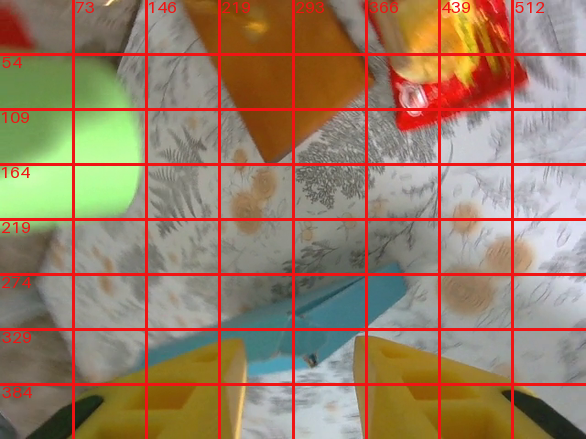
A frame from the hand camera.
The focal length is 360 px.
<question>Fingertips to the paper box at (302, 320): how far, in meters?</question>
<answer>Approx. 0.10 metres.</answer>
